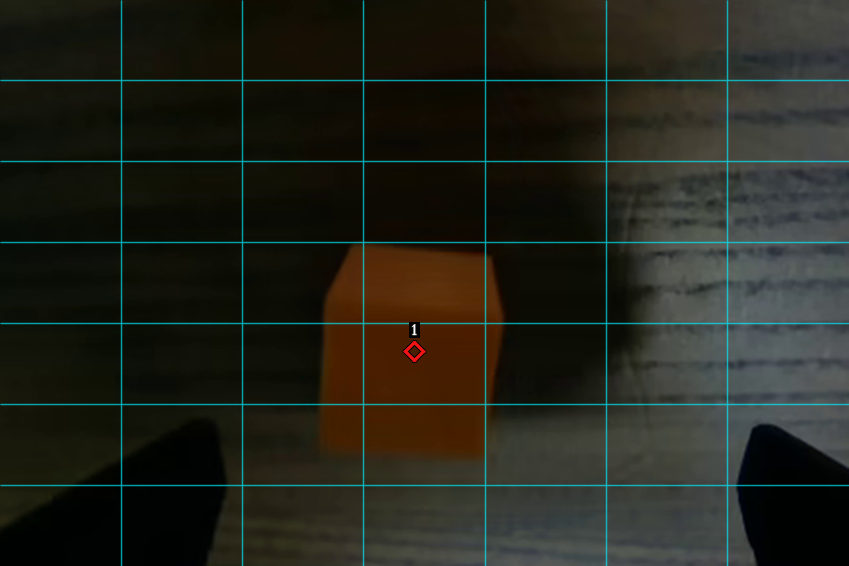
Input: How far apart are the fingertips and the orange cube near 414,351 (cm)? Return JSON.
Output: {"estimate_cm": 2.1}
